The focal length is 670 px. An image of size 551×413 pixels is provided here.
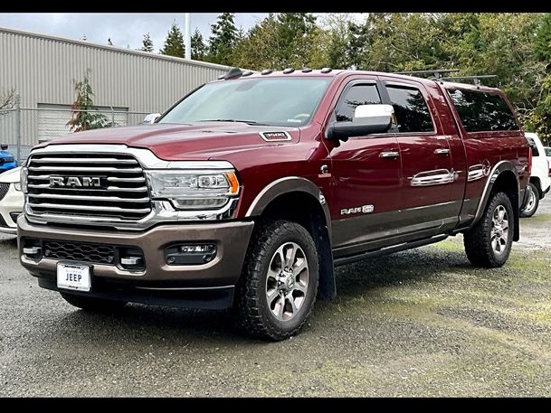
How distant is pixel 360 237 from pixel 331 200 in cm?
60

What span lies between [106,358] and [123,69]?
2287 centimetres

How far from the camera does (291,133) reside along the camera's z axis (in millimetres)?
4913

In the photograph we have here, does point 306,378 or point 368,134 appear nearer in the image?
point 306,378

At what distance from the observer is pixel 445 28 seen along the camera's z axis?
4297 centimetres

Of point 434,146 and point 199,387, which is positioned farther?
point 434,146

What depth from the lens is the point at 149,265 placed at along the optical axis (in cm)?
414

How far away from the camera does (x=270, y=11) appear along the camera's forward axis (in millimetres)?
5344

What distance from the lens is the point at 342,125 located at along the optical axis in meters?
5.14

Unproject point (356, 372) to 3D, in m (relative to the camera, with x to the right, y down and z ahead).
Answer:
(0.49, 1.01, 4.08)

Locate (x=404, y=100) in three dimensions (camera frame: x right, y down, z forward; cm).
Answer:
(121, -99, 633)

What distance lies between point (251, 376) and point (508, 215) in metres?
4.87

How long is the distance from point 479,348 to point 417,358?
0.53 metres

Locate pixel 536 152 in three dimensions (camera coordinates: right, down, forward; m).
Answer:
(5.18, -1.08, 13.40)

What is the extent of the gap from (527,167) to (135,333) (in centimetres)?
546

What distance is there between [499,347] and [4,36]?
21.5 m

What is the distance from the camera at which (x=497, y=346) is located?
4.66 metres

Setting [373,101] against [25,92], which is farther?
[25,92]

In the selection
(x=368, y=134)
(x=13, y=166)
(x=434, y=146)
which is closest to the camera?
(x=368, y=134)

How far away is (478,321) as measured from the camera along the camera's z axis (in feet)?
17.4

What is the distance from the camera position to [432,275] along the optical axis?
723cm

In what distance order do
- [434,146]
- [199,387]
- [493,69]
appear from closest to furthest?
1. [199,387]
2. [434,146]
3. [493,69]

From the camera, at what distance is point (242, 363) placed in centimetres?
423
